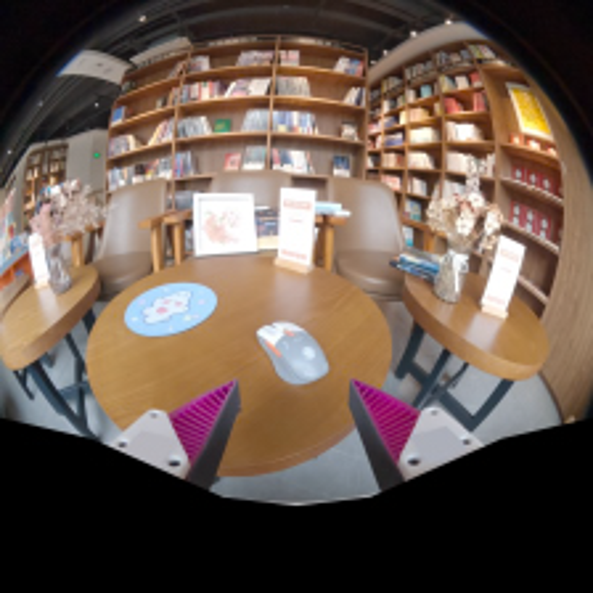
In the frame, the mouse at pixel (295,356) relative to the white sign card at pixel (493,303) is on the left.
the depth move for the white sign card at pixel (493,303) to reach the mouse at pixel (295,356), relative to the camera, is closer
